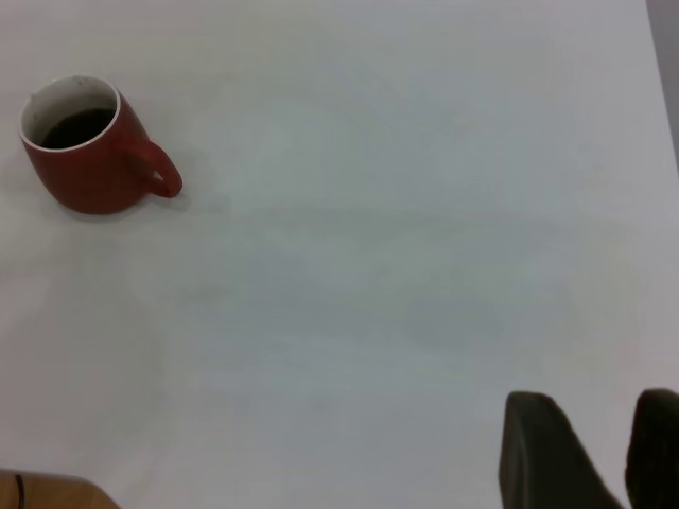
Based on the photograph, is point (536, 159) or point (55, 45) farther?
point (55, 45)

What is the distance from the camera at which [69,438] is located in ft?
1.568

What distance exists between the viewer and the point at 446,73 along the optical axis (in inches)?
25.78

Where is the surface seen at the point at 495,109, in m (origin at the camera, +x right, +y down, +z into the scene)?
(0.157, -0.146, 0.630)

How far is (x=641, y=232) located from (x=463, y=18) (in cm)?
29.8

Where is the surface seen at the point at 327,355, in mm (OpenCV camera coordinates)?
(-5, 75, 506)

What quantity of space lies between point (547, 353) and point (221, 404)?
0.255m

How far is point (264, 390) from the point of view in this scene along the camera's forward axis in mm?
493

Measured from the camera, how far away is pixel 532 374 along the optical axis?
1.631 feet

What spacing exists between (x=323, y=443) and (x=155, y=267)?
20.6 centimetres

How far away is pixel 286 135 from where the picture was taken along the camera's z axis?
618mm

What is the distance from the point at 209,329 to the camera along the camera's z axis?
0.519 m

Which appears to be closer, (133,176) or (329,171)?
(133,176)

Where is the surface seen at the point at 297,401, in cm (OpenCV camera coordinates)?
(-2.7, 10.7, 48.8)

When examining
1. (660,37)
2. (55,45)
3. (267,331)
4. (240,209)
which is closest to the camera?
(267,331)

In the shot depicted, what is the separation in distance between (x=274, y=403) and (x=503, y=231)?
0.245 m

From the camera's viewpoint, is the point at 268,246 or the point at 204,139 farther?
the point at 204,139

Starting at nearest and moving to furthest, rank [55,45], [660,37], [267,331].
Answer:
[267,331]
[55,45]
[660,37]

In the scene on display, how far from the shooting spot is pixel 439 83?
2.127 feet

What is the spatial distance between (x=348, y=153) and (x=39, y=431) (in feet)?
1.139

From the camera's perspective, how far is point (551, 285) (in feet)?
1.753

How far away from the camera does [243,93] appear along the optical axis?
64.5 cm

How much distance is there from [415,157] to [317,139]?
9.4 cm
